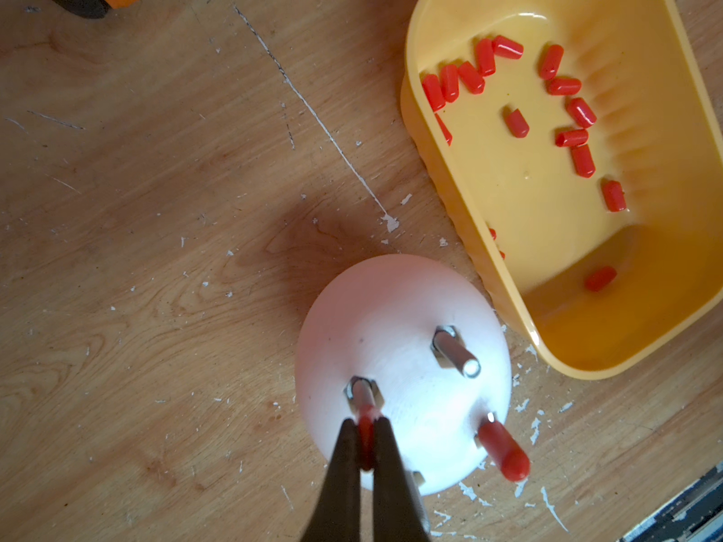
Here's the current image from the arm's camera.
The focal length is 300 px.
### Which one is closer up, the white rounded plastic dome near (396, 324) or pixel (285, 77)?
white rounded plastic dome near (396, 324)

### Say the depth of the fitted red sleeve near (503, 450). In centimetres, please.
11.6

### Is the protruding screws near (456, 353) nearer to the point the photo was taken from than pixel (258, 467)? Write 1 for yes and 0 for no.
1

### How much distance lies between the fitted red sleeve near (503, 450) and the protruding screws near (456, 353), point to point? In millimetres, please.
36

